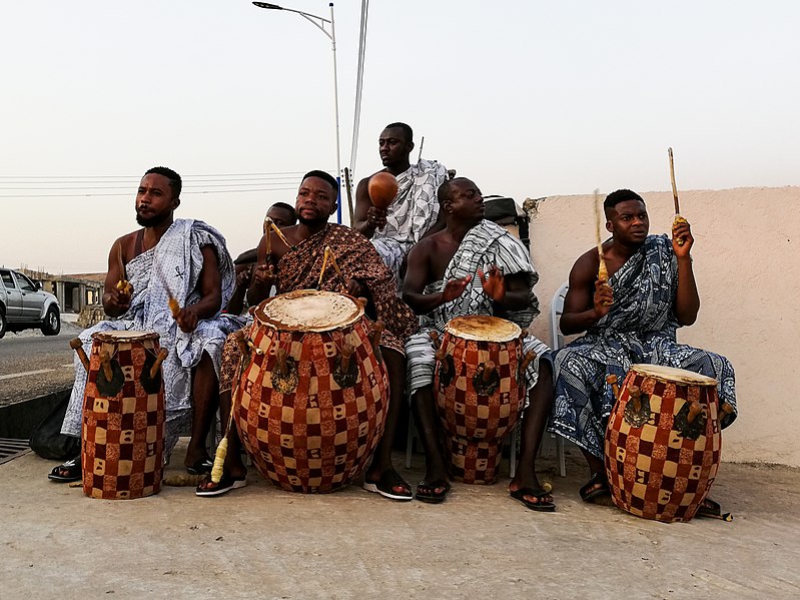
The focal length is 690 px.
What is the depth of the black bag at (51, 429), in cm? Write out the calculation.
Edges: (67, 393), (67, 460)
Real size ≈ 34.4 cm
Size in the image = 460 - 393 = 67 px
Distance from the camera = focal length × real size / size in the image = 690 × 34.4 / 67 = 354.3 cm
